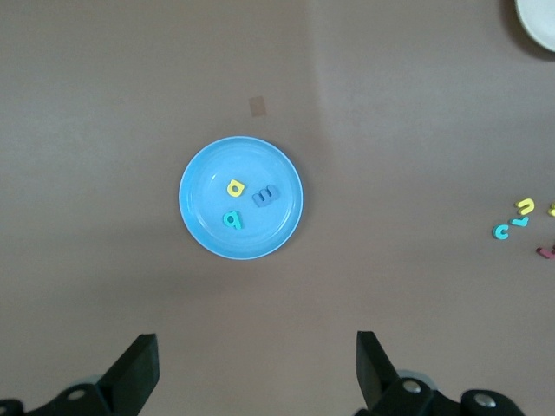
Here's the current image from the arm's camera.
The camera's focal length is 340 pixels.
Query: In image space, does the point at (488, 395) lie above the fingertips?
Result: No.
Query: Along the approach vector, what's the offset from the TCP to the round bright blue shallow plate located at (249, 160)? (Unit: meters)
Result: Around 0.393 m forward.
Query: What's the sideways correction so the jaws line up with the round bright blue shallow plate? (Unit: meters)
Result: It's 0.041 m to the left.
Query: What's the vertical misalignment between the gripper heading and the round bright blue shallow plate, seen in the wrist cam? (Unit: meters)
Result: It's 0.111 m up.
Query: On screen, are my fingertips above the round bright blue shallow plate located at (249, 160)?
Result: No.
